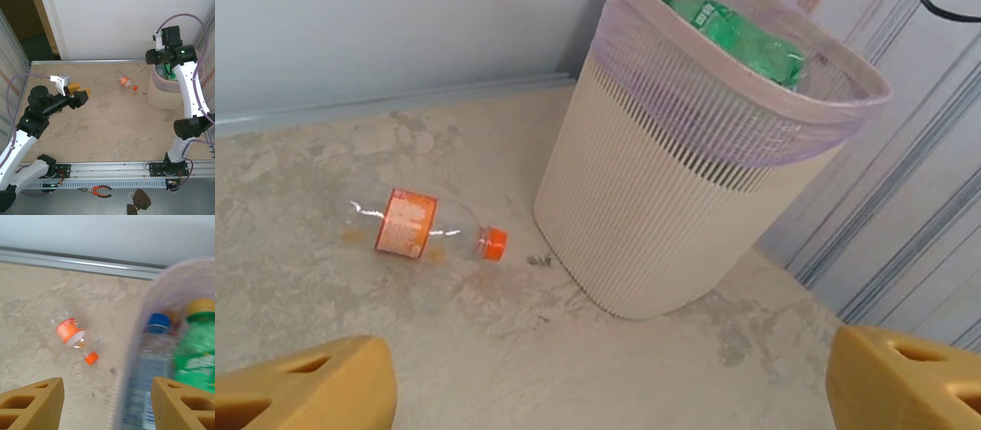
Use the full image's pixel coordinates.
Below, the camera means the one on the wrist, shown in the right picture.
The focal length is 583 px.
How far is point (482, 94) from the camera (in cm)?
84.8
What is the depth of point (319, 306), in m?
0.472
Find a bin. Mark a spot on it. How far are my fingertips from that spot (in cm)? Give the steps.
Where the fingertips would meet: pixel (605, 355), depth: about 9.4 cm
Bin: pixel (682, 192), depth: about 49.4 cm
Ahead = object depth - fingertip depth = 49.4 - 9.4 = 40.0 cm
Right of the fingertips: about 6.8 cm
Down from the fingertips: about 0.7 cm
Total distance = sqrt(ahead^2 + right^2 + down^2) = sqrt(40.0^2 + 6.8^2 + 0.7^2) = 40.6 cm
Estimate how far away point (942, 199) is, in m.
0.707
